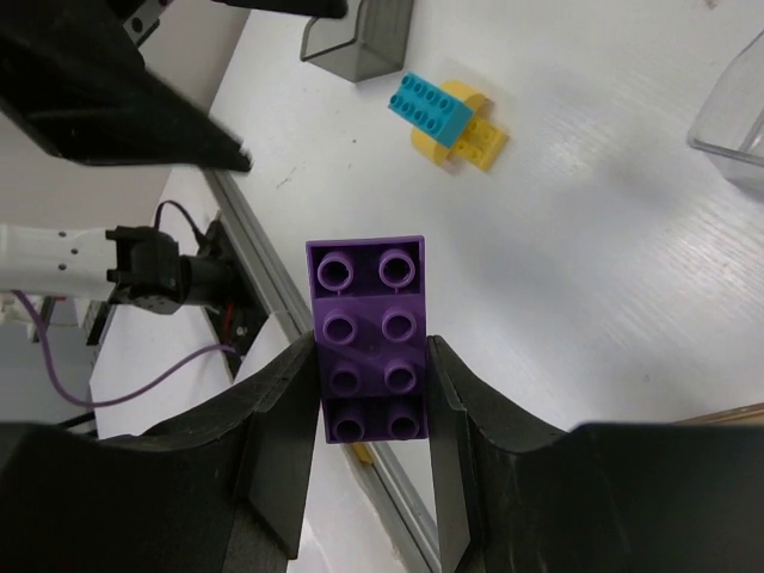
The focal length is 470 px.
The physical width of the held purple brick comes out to 3.0 cm.
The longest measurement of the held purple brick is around 5.8 cm.
